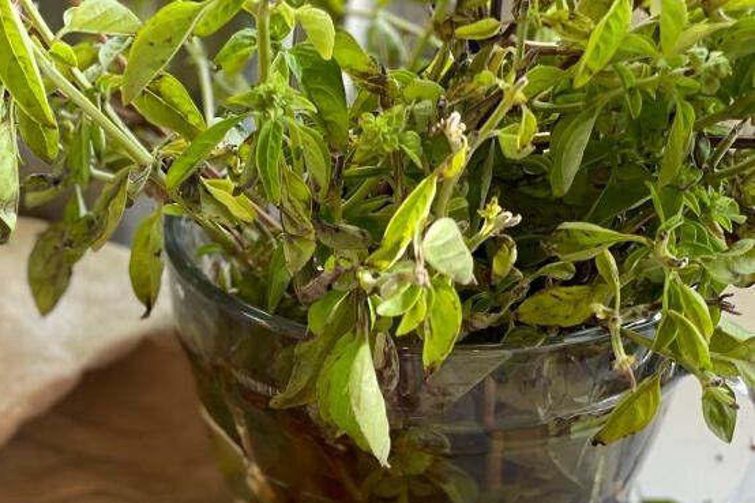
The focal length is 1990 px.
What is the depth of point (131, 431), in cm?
73.9
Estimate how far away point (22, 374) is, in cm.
70.4
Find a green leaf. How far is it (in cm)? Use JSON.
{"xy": [355, 397], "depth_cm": 47.5}
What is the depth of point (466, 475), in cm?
57.3
